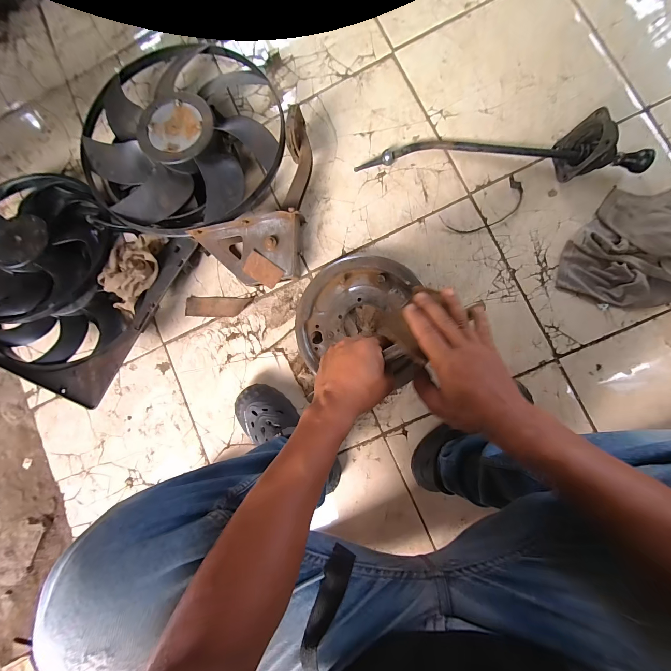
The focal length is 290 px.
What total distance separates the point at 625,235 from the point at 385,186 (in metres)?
0.508

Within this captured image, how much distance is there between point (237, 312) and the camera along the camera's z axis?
68.8 centimetres

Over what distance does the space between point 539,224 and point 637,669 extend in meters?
0.673

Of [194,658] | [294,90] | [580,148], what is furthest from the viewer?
[294,90]

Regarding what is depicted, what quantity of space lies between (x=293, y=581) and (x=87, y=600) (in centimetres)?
14.9

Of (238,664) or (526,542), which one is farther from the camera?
(526,542)

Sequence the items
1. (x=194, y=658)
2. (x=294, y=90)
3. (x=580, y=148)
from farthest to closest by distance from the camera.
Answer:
1. (x=294, y=90)
2. (x=580, y=148)
3. (x=194, y=658)

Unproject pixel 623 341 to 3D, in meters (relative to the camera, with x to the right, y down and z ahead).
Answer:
(0.593, 0.013, 0.597)

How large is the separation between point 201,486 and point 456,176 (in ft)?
2.472

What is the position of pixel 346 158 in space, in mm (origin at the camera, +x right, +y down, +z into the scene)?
(26, -415, 679)

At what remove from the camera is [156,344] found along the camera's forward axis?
0.712 metres

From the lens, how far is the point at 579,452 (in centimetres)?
24.8

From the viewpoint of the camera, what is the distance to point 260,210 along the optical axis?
2.311 feet

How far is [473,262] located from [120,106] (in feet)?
2.789

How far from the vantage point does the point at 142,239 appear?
648 mm

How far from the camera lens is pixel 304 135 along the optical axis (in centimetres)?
60.1

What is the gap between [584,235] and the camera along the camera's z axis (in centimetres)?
59.9

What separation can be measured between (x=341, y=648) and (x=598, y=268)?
765 mm

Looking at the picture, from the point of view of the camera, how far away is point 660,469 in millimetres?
275

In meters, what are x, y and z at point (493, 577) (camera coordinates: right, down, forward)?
(0.167, 0.255, 0.305)

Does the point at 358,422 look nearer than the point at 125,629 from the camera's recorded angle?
No

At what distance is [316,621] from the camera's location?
0.278 meters
